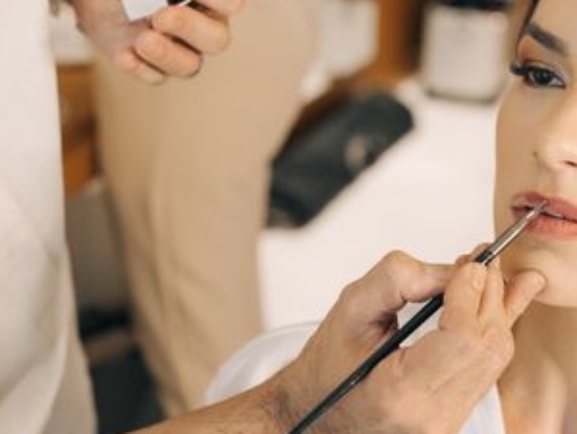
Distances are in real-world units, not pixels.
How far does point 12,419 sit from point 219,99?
2.26 feet

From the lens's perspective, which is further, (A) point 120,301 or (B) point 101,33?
(A) point 120,301

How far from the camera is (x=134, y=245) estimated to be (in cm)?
170

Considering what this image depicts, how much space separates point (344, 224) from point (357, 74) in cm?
68

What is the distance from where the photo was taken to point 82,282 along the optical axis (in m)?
2.30

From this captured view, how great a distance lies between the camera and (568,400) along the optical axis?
1.01 meters

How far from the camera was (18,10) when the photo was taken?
977 millimetres

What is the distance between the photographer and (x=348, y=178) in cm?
248

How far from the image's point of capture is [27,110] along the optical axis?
1001 millimetres

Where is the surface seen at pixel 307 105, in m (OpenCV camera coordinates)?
(0.05, -0.26, 2.68)

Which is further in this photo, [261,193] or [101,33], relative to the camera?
[261,193]

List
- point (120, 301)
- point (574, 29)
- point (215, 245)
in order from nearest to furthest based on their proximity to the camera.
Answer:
point (574, 29) → point (215, 245) → point (120, 301)

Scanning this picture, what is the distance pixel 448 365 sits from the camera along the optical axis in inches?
27.5

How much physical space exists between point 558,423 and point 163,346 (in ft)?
2.74

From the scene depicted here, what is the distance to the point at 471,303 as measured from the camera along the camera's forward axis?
2.35ft

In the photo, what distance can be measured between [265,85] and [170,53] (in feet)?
2.31

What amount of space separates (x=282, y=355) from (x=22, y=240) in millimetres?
279

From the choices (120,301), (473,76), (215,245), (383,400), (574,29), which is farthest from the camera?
(473,76)

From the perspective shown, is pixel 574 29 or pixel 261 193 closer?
pixel 574 29

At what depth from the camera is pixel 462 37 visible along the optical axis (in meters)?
2.79

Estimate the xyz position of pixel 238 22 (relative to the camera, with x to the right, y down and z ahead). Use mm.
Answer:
(-71, -275, 1612)

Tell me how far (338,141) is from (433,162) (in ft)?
0.71

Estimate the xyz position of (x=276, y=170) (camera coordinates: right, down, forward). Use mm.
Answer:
(-25, -100, 2466)
